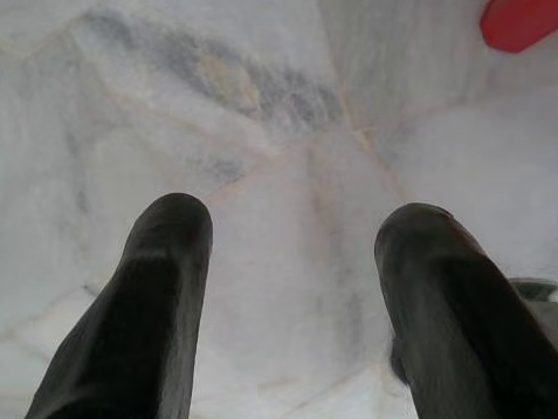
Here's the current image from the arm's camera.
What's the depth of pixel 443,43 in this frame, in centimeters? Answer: 63.6
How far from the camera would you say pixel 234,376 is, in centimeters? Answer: 65.7
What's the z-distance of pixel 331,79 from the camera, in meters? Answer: 0.645
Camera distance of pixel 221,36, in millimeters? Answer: 653
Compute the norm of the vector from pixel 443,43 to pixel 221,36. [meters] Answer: 0.302
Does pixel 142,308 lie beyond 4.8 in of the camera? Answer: no
